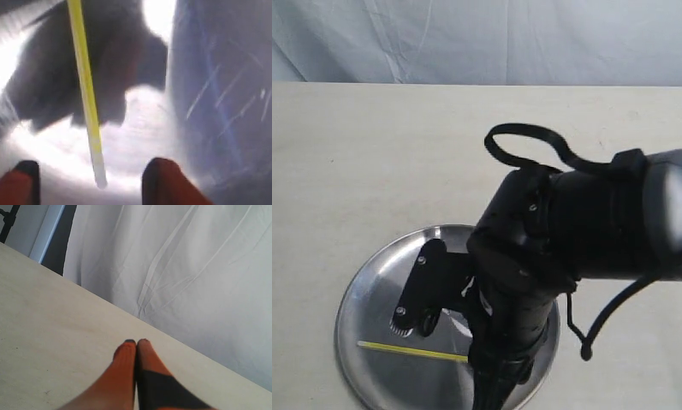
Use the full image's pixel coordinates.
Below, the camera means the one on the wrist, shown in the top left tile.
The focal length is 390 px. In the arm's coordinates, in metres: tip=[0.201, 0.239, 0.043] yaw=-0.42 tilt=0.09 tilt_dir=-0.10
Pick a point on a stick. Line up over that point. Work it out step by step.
Stick: at (76, 30)
Where the gripper would land: (84, 121)
Error right in the image: about -0.003 m
Error up in the image: about 0.039 m
Image right, in the arm's axes = (cos(yaw), sin(yaw)) = (cos(-0.42), sin(-0.42)) = (0.913, -0.408)
Image up, in the arm's axes = (-sin(yaw), cos(yaw)) = (0.408, 0.913)
Move = error right * image right + error up * image up = -0.003 * (0.913, -0.408) + 0.039 * (0.408, 0.913) = (0.013, 0.037) m
Goal = tip + move = (0.201, 0.239) + (0.013, 0.037) = (0.214, 0.276) m
Length of the move = sqrt(0.013^2 + 0.037^2) = 0.039 m
Lined up before the move (within 0.02 m)? 0.039 >= 0.02, so no
